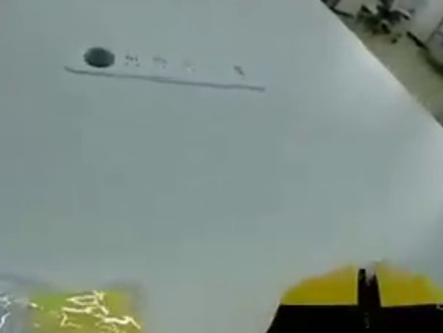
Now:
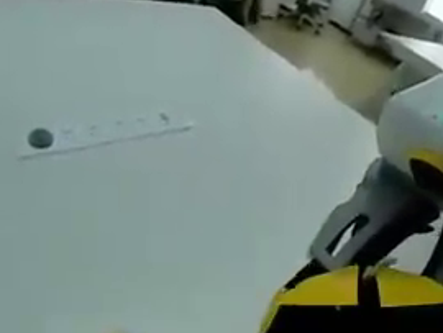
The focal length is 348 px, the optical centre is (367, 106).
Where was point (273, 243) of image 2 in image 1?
[330, 229]
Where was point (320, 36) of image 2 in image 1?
[396, 45]
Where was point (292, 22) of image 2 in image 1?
[371, 25]
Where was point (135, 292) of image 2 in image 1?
[159, 245]
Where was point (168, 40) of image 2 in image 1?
[254, 2]
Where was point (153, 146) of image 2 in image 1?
[220, 97]
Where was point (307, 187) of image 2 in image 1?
[376, 180]
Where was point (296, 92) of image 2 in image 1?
[376, 84]
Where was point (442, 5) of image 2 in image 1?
out of view
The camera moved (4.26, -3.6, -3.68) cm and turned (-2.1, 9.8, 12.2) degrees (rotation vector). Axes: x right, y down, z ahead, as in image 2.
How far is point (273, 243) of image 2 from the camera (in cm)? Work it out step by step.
Match in image 1: (330, 229)
Lens distortion: too large to triangulate
Estimated depth ≈ 39.3 cm
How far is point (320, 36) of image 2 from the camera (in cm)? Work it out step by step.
Match in image 1: (396, 45)
Lens distortion: small
Without the rotation = (396, 45) rotated by (2.1, -9.8, -12.2) degrees = (322, 33)
Shift in y = 33 - 36 = -3 px, too small to triangulate
Estimated depth ≈ 463.5 cm
